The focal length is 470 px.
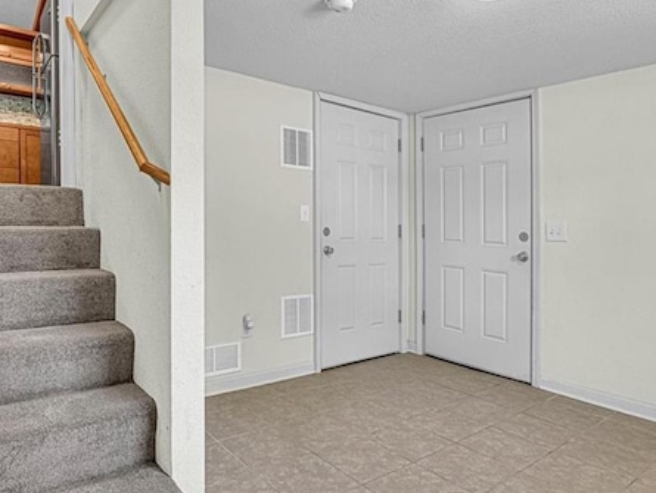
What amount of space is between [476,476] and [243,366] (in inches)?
64.1

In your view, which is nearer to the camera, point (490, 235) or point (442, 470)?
point (442, 470)

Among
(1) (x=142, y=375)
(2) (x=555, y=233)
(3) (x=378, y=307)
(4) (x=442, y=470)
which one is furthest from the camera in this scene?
(3) (x=378, y=307)

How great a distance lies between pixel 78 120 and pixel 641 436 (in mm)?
3528

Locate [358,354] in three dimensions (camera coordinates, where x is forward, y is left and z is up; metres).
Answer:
(3.92, -0.25, -0.90)

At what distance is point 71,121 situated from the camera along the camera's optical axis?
263 cm

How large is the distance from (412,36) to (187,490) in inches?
93.7

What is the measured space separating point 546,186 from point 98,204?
115 inches

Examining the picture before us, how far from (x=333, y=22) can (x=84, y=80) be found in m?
1.37

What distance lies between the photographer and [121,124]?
1.74 m

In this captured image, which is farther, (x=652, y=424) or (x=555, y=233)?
(x=555, y=233)

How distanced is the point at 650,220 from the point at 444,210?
1437 millimetres

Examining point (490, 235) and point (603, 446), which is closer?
point (603, 446)

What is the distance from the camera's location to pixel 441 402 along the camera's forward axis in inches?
120

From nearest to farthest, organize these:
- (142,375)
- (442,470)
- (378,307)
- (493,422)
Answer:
(142,375), (442,470), (493,422), (378,307)

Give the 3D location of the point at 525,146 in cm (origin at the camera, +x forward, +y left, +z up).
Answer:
(358, -140, 70)

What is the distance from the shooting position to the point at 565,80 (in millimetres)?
3336

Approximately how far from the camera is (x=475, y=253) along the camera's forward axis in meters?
3.89

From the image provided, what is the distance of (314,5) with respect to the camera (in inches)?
87.9

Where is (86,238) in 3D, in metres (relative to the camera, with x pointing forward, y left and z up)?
(2.20, 1.17, 0.04)

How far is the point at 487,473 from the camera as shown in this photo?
85.1 inches

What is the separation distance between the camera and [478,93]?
3667 mm

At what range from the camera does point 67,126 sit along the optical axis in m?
2.65
